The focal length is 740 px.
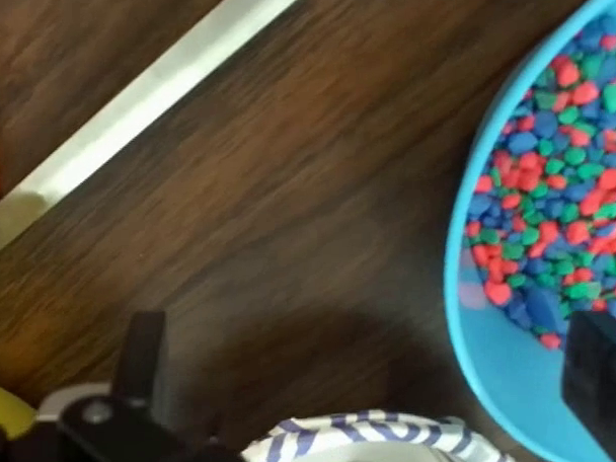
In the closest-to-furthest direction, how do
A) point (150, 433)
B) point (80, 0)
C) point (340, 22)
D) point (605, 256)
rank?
1. point (150, 433)
2. point (80, 0)
3. point (340, 22)
4. point (605, 256)

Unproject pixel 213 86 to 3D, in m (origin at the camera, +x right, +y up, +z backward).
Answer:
(-0.031, 0.047, -0.243)

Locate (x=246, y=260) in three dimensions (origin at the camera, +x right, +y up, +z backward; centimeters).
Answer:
(-2.3, -1.1, -27.0)

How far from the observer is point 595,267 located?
0.882 ft

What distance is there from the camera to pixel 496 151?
25.2cm

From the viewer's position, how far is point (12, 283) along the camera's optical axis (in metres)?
0.25

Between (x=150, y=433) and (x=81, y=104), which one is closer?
(x=150, y=433)

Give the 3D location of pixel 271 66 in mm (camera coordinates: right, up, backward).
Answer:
(-13, 54, -245)

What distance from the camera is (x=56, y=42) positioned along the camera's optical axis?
0.732 ft

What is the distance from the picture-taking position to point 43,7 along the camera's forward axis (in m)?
0.22

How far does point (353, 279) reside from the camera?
281 millimetres

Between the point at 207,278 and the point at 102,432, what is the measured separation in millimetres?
161

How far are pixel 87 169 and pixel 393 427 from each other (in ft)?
0.43

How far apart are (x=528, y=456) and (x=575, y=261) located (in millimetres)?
101

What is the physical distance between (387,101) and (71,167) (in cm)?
10.8

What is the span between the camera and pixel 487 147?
0.19 m

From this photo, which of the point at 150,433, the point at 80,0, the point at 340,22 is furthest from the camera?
the point at 340,22

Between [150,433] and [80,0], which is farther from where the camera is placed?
[80,0]

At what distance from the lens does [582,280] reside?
0.27m

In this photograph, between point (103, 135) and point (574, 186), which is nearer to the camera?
point (103, 135)

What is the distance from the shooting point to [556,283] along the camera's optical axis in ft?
0.89

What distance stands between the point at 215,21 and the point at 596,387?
0.14 metres
